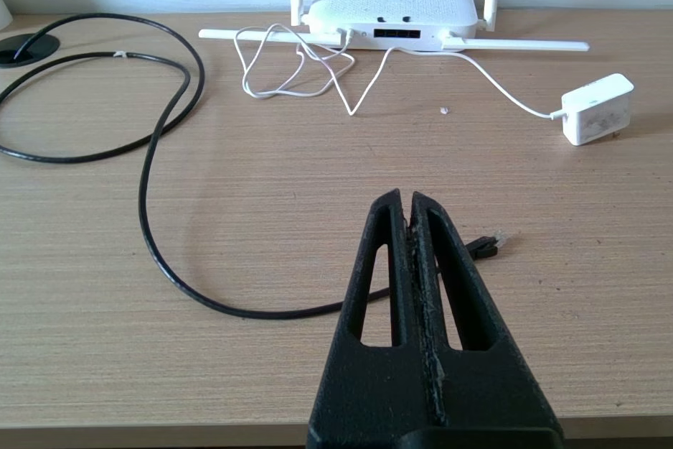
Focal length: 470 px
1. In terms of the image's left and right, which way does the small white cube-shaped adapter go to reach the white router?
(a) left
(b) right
a
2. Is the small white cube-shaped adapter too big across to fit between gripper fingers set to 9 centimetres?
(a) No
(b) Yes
a
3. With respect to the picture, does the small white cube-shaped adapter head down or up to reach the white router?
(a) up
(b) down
a
